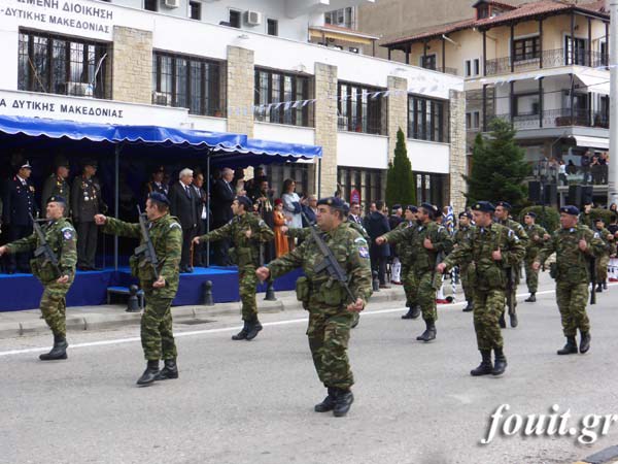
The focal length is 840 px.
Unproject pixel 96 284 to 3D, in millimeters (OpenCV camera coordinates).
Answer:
(-3687, 902, 14492)

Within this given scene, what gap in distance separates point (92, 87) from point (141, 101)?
5.43 feet

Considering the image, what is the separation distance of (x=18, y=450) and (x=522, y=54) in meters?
48.3

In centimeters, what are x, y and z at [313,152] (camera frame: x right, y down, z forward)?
(10, -167, 1752)

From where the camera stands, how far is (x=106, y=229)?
880 centimetres

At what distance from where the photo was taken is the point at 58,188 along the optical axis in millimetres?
14828

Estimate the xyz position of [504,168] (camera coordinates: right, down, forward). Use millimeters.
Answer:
(8952, -2905, 38344)

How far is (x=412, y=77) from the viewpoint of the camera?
35750 mm

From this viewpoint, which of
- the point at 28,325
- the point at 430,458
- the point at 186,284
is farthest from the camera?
the point at 186,284

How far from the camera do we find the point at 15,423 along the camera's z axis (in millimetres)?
6699

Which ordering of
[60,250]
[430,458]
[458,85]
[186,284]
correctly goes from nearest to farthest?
[430,458] < [60,250] < [186,284] < [458,85]

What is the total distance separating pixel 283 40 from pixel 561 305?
73.3 feet

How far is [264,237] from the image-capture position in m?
11.6

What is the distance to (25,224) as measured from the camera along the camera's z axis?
1454cm

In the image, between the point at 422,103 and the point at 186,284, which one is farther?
the point at 422,103

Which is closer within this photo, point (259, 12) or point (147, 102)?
point (147, 102)

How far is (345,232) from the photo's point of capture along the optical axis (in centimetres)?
720

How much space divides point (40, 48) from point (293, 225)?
37.5 feet

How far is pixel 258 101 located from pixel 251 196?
1310 cm

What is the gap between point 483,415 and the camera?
23.1 ft

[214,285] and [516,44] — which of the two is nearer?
[214,285]

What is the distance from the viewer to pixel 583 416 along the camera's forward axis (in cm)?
699

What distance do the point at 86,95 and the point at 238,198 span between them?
15.5 metres
